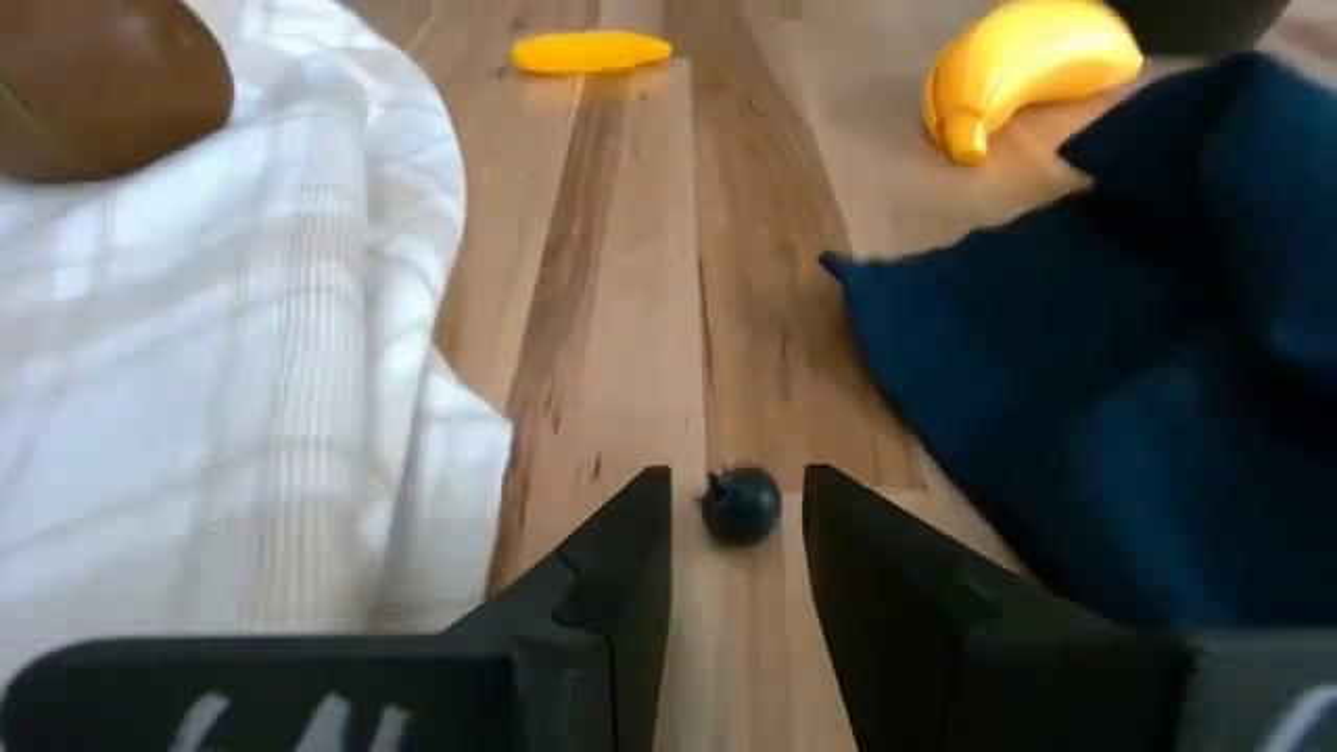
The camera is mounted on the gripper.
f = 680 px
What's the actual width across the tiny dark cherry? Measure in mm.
14mm
